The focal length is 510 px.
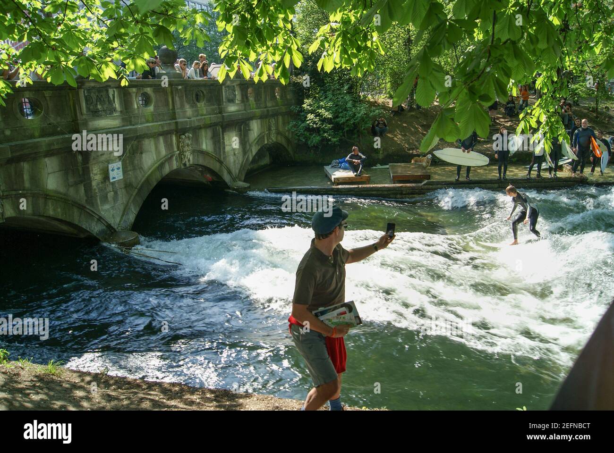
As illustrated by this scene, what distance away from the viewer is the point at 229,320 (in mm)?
8344

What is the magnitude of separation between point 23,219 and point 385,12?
35.1ft

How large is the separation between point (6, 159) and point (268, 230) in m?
6.15

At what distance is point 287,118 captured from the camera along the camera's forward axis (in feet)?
72.4

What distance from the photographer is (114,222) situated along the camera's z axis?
470 inches

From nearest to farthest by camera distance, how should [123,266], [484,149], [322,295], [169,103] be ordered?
[322,295] → [123,266] → [169,103] → [484,149]

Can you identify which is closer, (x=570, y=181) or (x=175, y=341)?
(x=175, y=341)

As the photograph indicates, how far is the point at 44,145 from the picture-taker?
31.1 feet

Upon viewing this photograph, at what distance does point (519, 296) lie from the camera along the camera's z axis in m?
9.34

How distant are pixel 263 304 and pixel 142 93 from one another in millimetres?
6568

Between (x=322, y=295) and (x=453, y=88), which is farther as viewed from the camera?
(x=322, y=295)

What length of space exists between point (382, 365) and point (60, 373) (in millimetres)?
3917

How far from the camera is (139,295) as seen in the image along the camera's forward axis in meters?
9.25

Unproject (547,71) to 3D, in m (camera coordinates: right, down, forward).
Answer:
(3.18, -2.05, 6.79)

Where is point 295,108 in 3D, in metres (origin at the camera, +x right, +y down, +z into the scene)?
(-0.50, -5.11, 22.25)

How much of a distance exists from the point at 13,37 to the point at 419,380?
20.0ft

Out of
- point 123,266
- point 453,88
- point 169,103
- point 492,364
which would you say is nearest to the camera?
point 453,88

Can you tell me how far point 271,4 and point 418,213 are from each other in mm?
10535

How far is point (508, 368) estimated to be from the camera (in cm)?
682

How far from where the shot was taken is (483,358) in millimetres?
7074

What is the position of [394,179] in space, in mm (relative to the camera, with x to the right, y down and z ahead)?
(2992, -1621, 17516)

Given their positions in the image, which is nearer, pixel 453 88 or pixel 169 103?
pixel 453 88

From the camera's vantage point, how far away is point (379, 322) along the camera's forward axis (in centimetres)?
816
